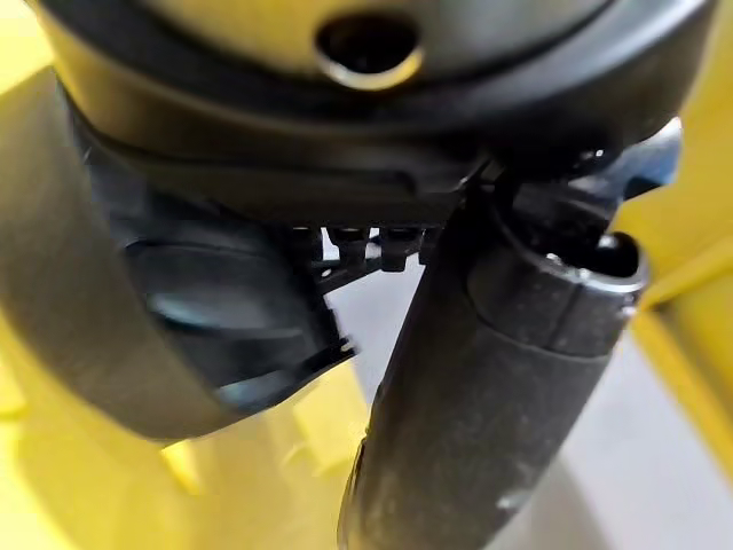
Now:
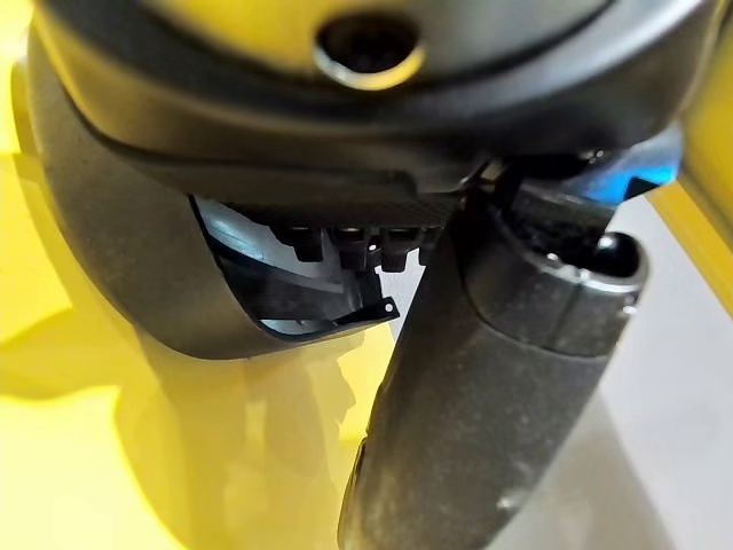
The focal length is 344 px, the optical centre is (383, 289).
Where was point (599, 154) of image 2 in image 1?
on the gripper
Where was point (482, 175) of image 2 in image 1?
on the gripper
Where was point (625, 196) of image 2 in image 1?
on the gripper
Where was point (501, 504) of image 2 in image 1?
on the gripper
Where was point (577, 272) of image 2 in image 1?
on the gripper
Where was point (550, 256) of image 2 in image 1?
on the gripper
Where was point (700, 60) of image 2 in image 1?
on the gripper
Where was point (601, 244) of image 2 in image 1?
on the gripper
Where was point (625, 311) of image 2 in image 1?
on the gripper
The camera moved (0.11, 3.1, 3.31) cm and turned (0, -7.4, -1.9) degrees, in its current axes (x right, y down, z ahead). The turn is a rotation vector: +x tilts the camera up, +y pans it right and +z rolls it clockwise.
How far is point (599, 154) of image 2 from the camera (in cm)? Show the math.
Match in image 1: it moves with the camera, so can't triangulate
Depth ≈ 5.6 cm
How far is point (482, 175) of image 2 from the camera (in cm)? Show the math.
Match in image 1: it moves with the camera, so can't triangulate
Depth ≈ 5.7 cm
